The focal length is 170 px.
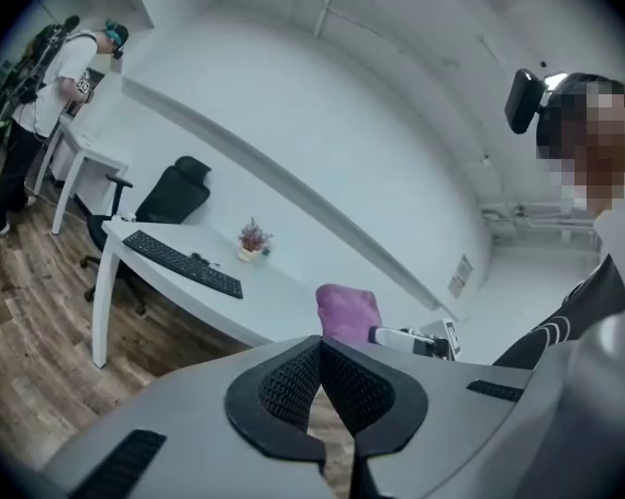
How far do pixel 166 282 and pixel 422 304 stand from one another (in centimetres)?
246.1

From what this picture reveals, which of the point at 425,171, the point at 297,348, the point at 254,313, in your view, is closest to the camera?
the point at 297,348

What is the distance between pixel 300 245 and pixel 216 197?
0.829 meters

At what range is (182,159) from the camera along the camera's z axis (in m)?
1.079

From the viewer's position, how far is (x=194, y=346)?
3.335ft

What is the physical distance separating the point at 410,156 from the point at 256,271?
183.8 centimetres

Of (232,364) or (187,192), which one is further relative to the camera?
(187,192)

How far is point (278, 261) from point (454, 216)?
216.7cm

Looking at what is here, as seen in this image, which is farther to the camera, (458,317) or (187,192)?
(458,317)

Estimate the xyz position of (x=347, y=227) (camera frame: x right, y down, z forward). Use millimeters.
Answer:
(330, -209, 1536)

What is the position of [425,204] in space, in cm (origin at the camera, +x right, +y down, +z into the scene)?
(122.1, -50.1, 156.4)

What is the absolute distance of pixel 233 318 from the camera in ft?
1.458

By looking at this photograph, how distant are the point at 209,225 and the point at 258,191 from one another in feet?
1.673

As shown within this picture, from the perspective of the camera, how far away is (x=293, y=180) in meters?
1.389

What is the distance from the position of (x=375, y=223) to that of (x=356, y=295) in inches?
54.13

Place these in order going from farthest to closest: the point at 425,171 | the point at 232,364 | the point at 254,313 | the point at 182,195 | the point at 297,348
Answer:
1. the point at 425,171
2. the point at 182,195
3. the point at 254,313
4. the point at 297,348
5. the point at 232,364

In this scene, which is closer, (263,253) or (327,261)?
(263,253)

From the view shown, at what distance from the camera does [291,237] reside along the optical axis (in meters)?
1.437

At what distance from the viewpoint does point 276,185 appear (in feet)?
4.494

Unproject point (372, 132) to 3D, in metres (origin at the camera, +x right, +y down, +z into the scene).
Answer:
(0.568, -1.134, 1.357)

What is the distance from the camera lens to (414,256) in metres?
1.585

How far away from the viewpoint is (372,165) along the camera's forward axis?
138.9 cm

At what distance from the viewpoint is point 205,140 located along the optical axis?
3.918ft
